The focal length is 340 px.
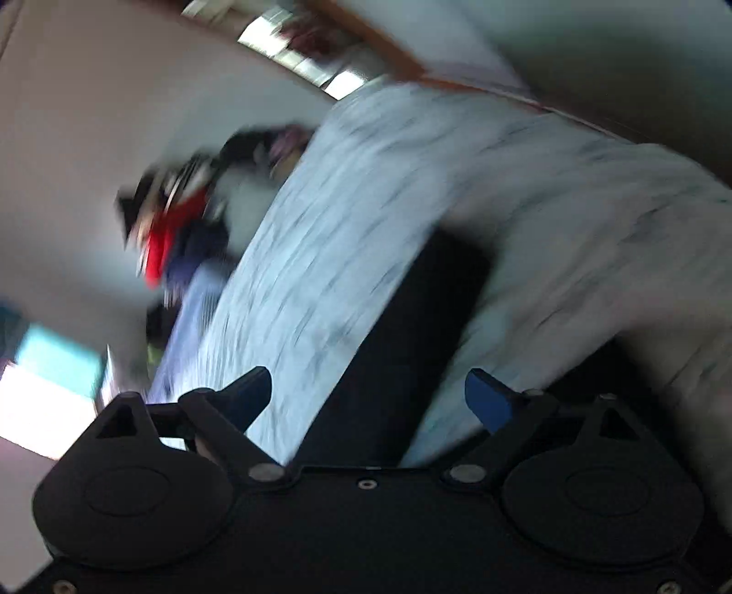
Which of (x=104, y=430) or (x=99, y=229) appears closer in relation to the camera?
(x=104, y=430)

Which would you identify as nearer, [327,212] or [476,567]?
[476,567]

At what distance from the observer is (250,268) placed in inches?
26.53

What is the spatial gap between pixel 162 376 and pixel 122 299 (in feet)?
6.090

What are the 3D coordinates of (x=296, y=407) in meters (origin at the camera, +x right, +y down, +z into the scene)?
(-0.083, 0.128, 0.363)

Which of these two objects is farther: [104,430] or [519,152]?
[519,152]

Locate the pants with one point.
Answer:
[403,357]

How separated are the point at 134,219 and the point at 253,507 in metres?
2.502

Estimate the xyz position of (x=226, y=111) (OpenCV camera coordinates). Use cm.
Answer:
(-101.4, -129.9, 200.9)

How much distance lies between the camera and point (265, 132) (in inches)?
81.25

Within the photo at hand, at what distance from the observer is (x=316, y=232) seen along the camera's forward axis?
0.464 m

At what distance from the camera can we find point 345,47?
324.1 centimetres

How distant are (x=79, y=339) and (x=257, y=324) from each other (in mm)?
3036

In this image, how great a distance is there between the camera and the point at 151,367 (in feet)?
7.510

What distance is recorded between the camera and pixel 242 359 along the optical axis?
1.740ft

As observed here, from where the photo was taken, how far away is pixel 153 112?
5.953 ft

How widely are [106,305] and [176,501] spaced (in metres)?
3.645

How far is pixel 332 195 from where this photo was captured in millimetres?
466
